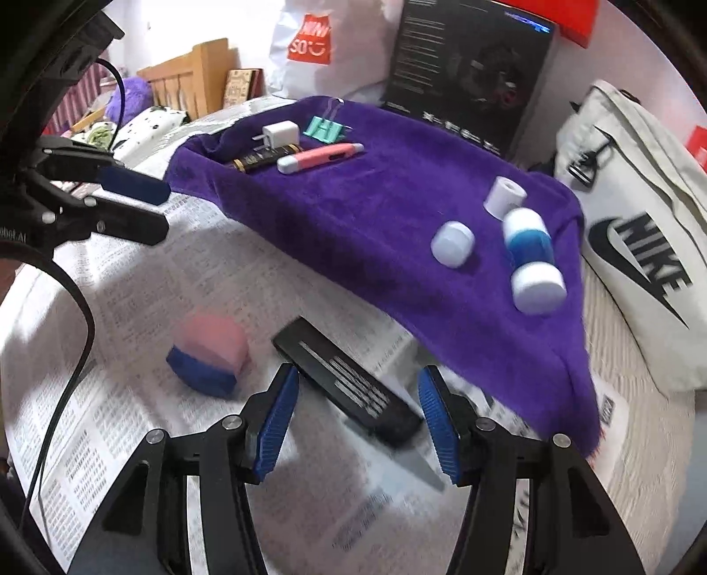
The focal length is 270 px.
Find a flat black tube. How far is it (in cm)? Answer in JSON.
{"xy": [348, 385], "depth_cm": 11.6}
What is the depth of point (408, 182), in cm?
22.4
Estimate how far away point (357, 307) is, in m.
0.15
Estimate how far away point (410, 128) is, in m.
0.25
